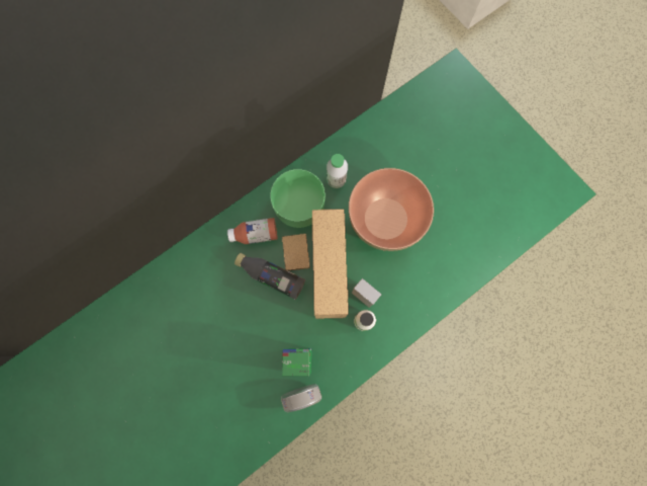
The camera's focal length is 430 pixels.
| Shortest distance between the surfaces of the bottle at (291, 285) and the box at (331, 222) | 0.9 inches |
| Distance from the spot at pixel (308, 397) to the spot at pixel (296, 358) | 4.1 inches |
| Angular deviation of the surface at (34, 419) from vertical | 90 degrees |
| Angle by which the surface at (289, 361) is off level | 0 degrees |
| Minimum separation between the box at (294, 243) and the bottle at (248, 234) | 0.5 inches |
